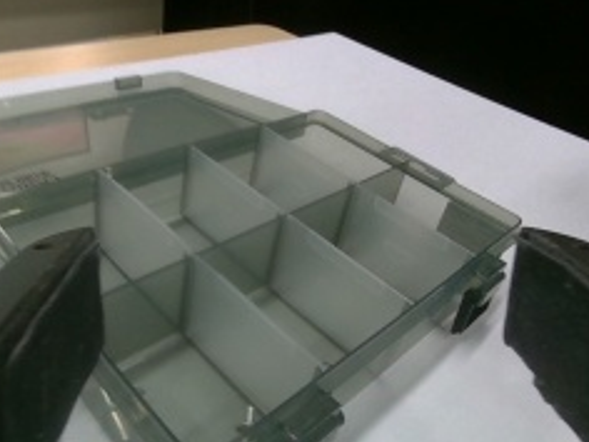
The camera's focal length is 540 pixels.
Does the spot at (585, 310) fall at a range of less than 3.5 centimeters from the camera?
No
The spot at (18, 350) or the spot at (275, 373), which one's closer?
The spot at (18, 350)
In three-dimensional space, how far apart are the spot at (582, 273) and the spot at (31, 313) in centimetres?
7.7 centimeters
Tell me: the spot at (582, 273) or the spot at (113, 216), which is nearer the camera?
The spot at (582, 273)
